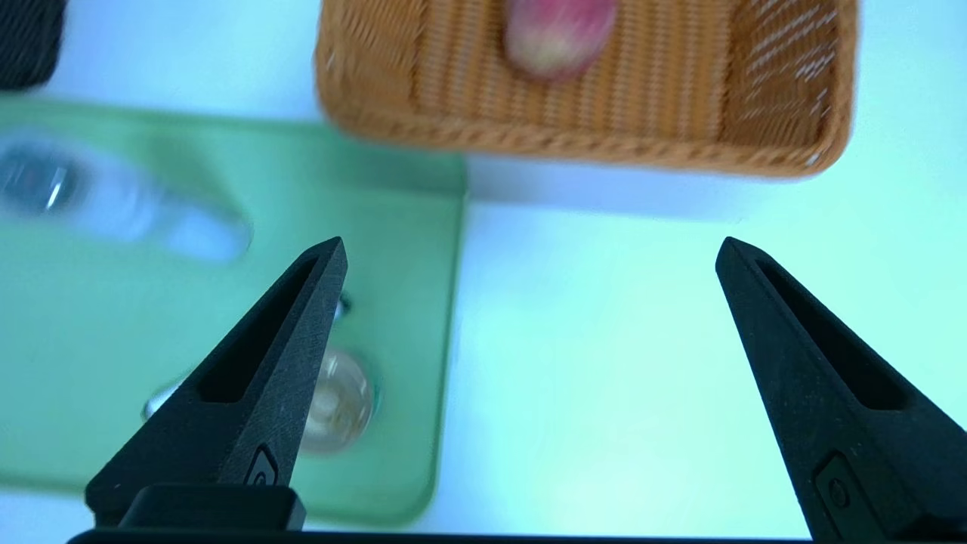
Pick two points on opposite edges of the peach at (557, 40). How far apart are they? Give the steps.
Physical span ~ 6.5 cm
Opposite edges: (504, 40), (607, 40)
Apparent span = 607 - 504 = 103 px
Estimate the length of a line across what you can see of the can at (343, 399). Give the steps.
Physical span ~ 5.8 cm
Opposite edges: (329, 453), (355, 359)
Apparent span = sqrt((355 - 329)**2 + (453 - 359)**2) = 98 px
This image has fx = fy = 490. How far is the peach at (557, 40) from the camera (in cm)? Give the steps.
Depth = focal length * physical span / apparent span = 490 * 6.5 / 103 = 30.9 cm
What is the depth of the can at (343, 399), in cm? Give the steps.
Depth = focal length * physical span / apparent span = 490 * 5.8 / 98 = 29.0 cm
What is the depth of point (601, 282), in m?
0.343
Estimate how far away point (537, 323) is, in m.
0.340
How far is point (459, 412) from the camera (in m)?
0.334
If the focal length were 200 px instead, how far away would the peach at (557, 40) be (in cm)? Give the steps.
Depth = focal length * physical span / apparent span = 200 * 6.5 / 103 = 12.6 cm
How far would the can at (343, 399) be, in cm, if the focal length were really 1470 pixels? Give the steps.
Depth = focal length * physical span / apparent span = 1470 * 5.8 / 98 = 87.0 cm
